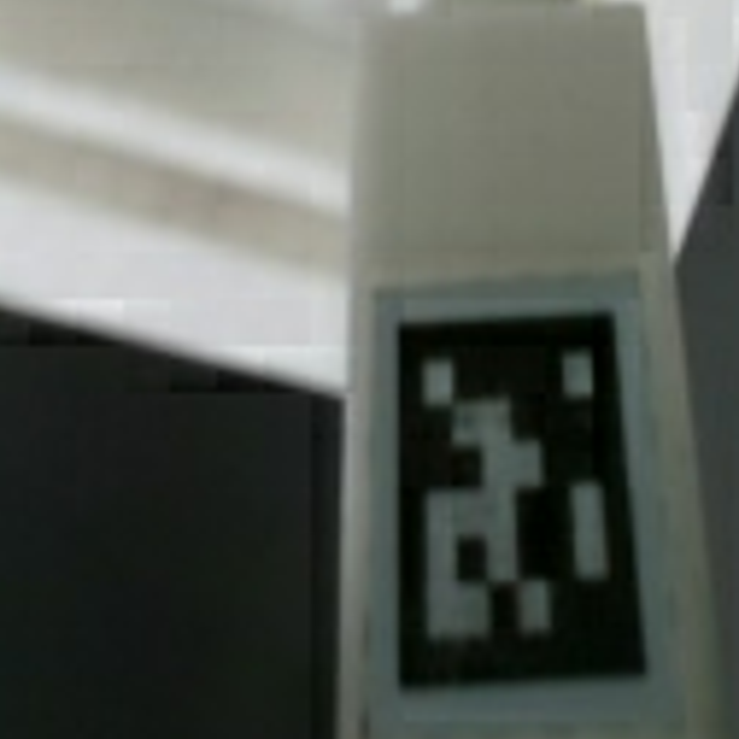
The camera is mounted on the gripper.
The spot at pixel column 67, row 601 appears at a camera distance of 30.6 cm.
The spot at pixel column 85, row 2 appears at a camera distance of 19.1 cm.
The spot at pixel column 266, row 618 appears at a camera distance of 30.8 cm.
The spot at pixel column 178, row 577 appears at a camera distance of 29.9 cm.
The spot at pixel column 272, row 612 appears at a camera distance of 30.6 cm.
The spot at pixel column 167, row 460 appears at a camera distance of 27.4 cm.
